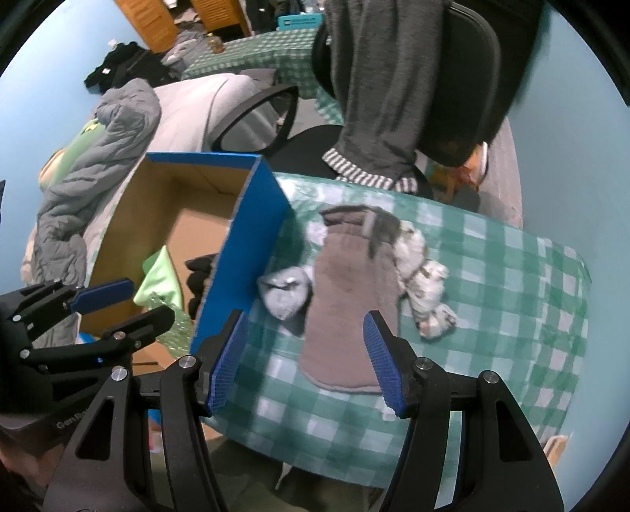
(1) the camera and pixel (290, 366) less than 10 cm apart? True or false?
Solution: False
(2) Depth reading at pixel (247, 431)?
Solution: Roughly 25.6 cm
(3) How far from the camera would you say pixel (478, 228) is?
Solution: Roughly 26.7 cm
